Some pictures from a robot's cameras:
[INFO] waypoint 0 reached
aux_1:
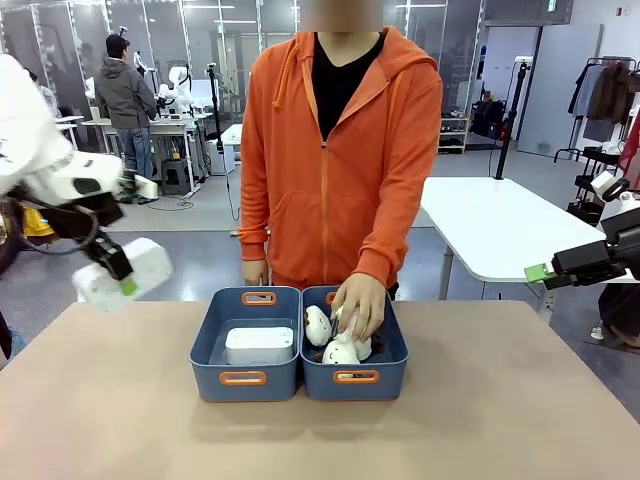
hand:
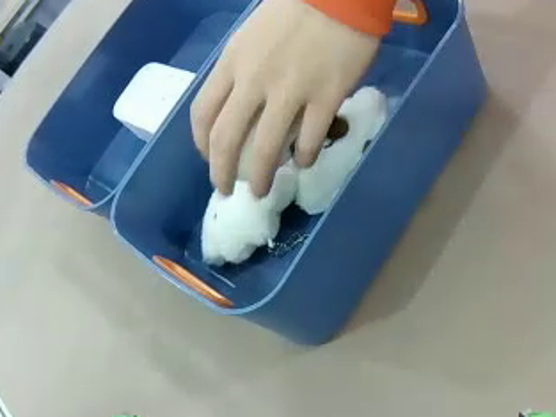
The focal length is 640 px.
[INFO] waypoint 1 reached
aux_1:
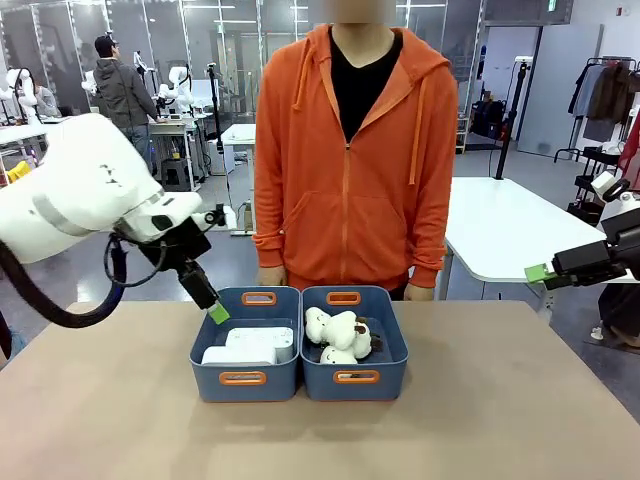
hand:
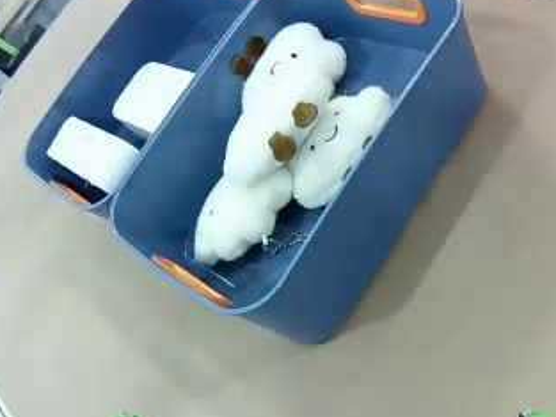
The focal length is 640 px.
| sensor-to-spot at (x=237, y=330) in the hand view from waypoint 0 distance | 0.505 m |
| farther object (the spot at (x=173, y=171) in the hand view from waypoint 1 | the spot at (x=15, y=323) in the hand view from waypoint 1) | the spot at (x=15, y=323) in the hand view from waypoint 1 |
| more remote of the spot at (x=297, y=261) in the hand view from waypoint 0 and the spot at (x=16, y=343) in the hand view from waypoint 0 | the spot at (x=16, y=343) in the hand view from waypoint 0 |
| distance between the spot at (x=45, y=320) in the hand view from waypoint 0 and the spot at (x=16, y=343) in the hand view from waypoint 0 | 0.052 m |
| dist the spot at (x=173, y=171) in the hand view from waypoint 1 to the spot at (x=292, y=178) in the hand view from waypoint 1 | 0.111 m |
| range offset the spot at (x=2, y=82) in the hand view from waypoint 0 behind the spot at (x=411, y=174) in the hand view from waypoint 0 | 1.392 m |
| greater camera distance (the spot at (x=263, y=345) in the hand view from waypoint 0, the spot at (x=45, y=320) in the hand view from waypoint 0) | the spot at (x=45, y=320) in the hand view from waypoint 0 |
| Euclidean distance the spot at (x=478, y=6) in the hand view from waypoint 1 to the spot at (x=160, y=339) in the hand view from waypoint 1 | 0.405 m |
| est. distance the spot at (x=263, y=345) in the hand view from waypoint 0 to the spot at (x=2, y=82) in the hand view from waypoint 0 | 1.656 m |
